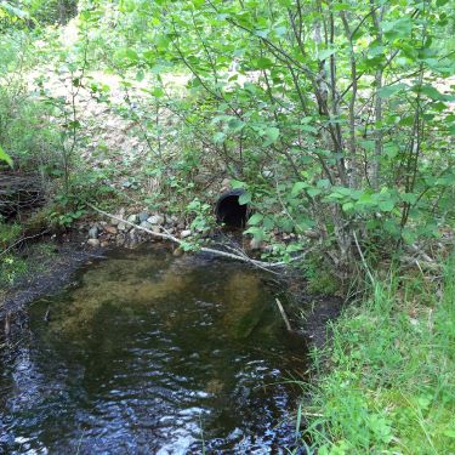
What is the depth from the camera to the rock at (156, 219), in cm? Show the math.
Edges: (146, 219), (164, 219)
True size parallel to the image plane: about 21.5 cm
Apparent size = 164 - 146 = 18 px
Focal length: about 430 px
Depth = focal length * true size / apparent size = 430 * 21.5 / 18 = 513.6 cm
